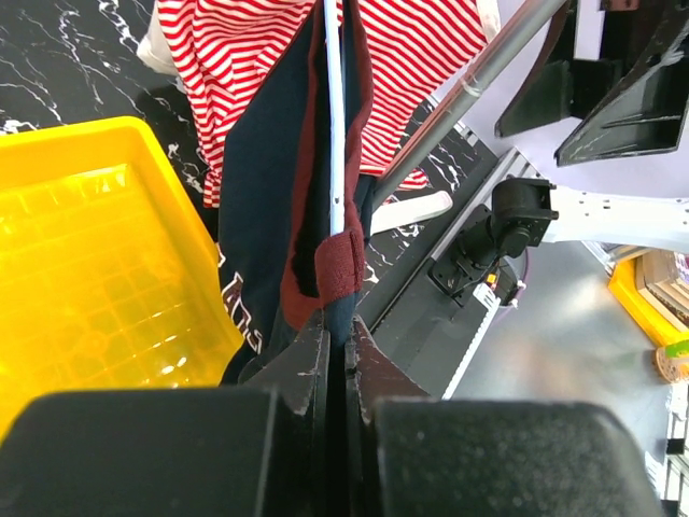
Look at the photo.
Q1. Which is closest to the camera between the spot at pixel x=481, y=323 and the spot at pixel x=604, y=275? Return JSON.
A1. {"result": "spot at pixel x=481, y=323"}

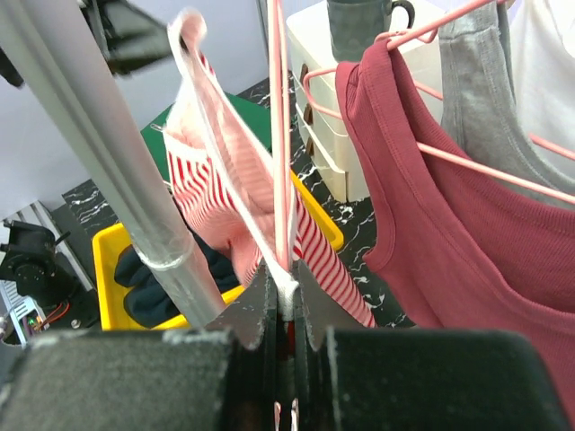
Q2. Which is closest to the camera between the spot at pixel x=125, y=317 and the spot at pixel x=559, y=287? Return JSON.
A2. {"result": "spot at pixel x=559, y=287"}

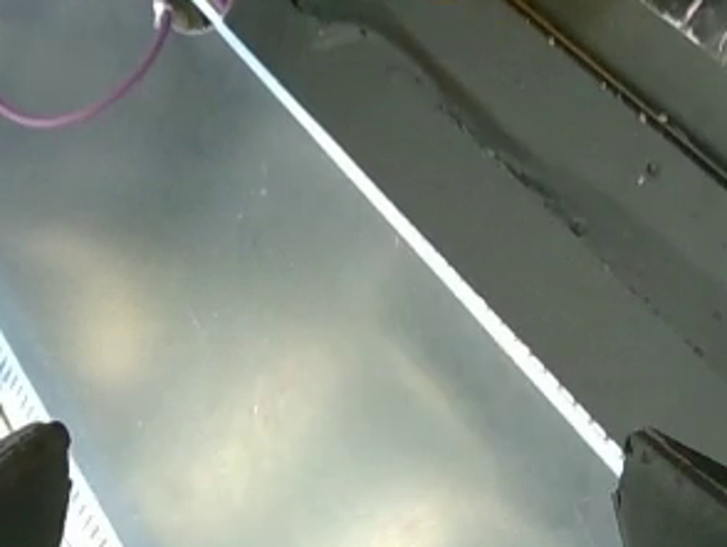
Q3. Which is closest to the camera between the spot at pixel x=562, y=449 and the spot at pixel x=317, y=360? Return JSON.
A3. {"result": "spot at pixel x=562, y=449"}

